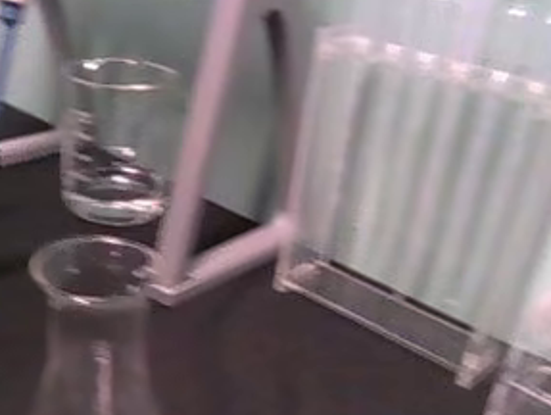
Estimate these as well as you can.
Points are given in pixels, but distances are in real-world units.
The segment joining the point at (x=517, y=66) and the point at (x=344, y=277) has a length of 20 centimeters.
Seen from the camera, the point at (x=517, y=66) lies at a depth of 44 centimeters.
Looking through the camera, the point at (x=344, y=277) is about 57 centimeters away.
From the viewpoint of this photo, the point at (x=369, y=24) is 49 centimeters away.
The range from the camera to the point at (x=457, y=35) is 45 centimeters.
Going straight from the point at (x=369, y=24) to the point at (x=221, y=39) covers 9 centimeters.
